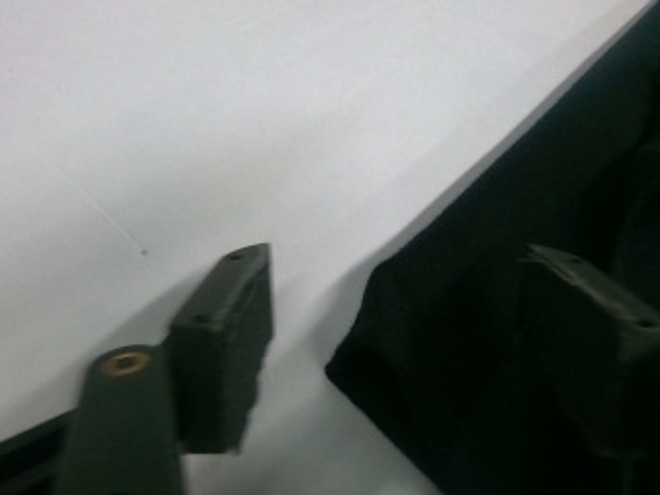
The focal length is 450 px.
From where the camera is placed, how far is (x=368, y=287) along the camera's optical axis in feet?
0.385

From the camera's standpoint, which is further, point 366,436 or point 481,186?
point 481,186

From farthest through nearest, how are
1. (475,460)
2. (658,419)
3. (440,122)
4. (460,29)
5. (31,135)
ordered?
(460,29)
(440,122)
(31,135)
(475,460)
(658,419)

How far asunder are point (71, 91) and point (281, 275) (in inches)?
3.14

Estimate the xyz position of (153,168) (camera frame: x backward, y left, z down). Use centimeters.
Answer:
(-12.3, 4.7, -2.2)

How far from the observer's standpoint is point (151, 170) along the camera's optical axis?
4.85 inches

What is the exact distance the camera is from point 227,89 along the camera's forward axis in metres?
0.142

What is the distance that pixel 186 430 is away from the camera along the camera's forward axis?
6.6 centimetres

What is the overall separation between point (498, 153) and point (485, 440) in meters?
0.104

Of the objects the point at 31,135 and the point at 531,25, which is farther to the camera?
the point at 531,25

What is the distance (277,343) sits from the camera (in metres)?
0.109

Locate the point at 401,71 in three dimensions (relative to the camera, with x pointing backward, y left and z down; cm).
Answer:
(-16.6, -2.7, -6.6)

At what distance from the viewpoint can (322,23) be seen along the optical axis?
16.8 cm

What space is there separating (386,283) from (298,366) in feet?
0.096

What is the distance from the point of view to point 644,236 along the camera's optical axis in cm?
11.6

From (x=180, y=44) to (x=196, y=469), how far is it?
12.6cm

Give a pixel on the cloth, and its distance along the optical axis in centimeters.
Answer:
(500,341), 9.8 centimeters

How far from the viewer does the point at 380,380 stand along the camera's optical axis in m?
0.092
